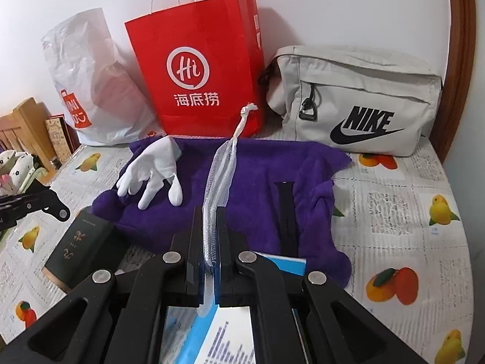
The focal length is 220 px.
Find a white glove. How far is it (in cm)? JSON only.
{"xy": [154, 174], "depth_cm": 36.1}
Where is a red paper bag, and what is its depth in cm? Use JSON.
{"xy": [201, 68], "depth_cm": 37.8}
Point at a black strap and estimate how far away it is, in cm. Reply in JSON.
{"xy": [286, 217], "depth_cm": 28.6}
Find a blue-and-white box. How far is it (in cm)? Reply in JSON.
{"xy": [226, 345], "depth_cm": 14.1}
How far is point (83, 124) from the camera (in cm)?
46.4
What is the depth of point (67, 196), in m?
0.421
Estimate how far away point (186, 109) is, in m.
0.454
